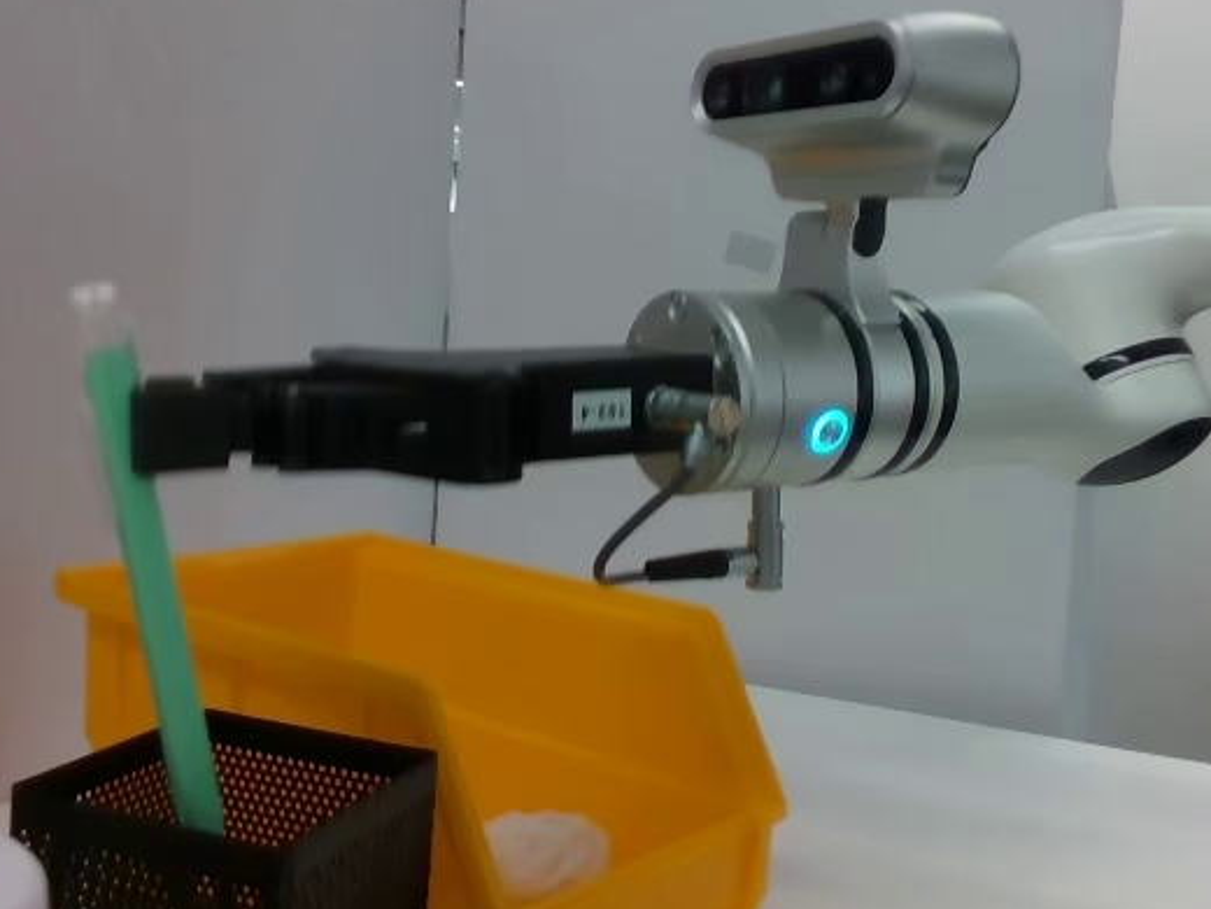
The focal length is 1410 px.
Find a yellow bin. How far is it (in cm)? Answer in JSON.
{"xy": [560, 691], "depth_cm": 53.4}
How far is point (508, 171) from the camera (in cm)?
92.3
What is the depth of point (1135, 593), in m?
2.34
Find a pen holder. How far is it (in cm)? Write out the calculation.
Pixel: (315, 875)
Edge pixels: (15, 834), (429, 834)
Size in pixels = 429 - 15 = 414 px
Physical size ~ 9.5 cm
Depth = focal length * physical size / size in pixels = 1410 * 9.5 / 414 = 32.4 cm
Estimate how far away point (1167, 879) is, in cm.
59.5
